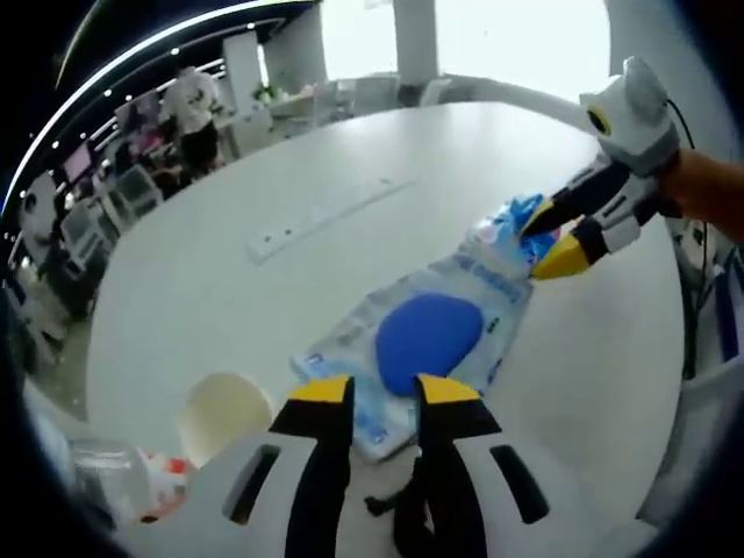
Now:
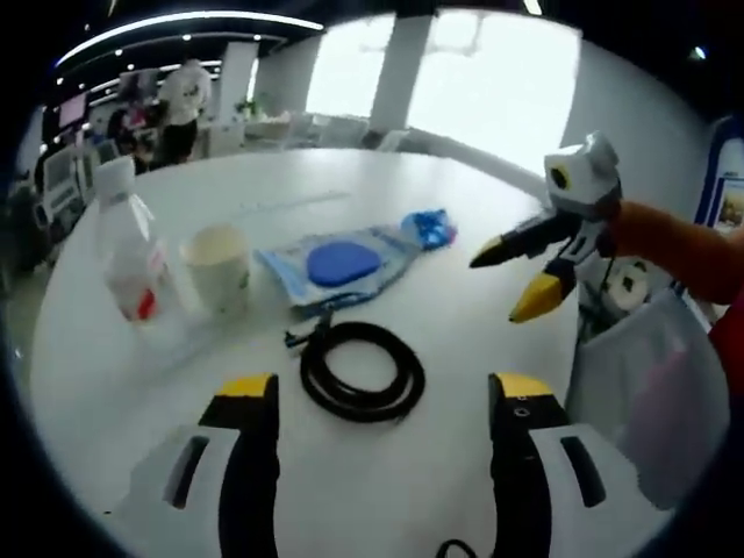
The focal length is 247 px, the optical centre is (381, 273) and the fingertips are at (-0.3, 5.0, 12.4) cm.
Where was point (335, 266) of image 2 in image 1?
[420, 350]
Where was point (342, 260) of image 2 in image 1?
[428, 335]
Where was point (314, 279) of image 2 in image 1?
[392, 386]
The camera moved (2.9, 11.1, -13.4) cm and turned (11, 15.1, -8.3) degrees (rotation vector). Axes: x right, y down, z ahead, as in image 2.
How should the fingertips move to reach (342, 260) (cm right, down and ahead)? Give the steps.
In image 1: (428, 335)
Lens distortion: small
Corrected for the turn = (428, 335) rotated by (-11, -15.1, 8.3) degrees = (350, 390)
Shift in y = 390 - 260 = 130 px
Pixels from centre = 390 - 273 = 117 px
Depth = (focal length · move down - pixels from centre · move ahead) / shift = (247 · 11.1 - 117 · (-13.4)) / 130 = (2741.7 - (-1567.8)) / 130 = 4309.5 / 130 = 33.1 cm
Right of the camera ≈ -5.4 cm
Down from the camera ≈ -1.7 cm
Offset = (right, down, depth) - fingertips = (-5.4, -1.7, 33.1) - (-0.3, 5.0, 12.4) = (-5.1, -6.7, 20.7) cm
Is that point where the fingertips would close? no
